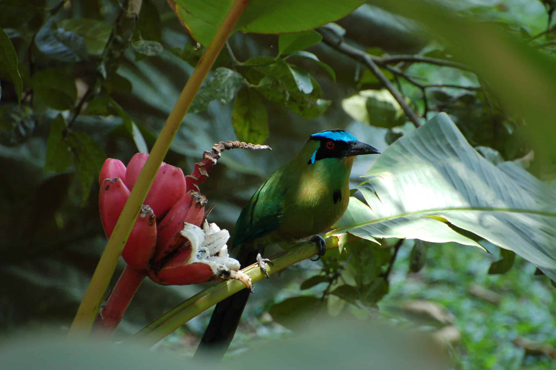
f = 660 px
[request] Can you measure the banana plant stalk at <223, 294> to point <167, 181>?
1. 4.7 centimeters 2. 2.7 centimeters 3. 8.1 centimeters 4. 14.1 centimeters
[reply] 4
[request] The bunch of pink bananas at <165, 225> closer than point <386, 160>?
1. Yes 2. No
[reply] 1
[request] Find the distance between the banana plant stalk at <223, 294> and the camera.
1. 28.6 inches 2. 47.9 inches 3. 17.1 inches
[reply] 1
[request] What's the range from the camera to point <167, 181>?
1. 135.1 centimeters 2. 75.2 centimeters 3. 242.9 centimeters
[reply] 2
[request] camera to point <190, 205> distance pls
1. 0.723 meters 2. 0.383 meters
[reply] 1
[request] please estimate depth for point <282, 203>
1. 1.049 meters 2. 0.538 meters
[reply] 1
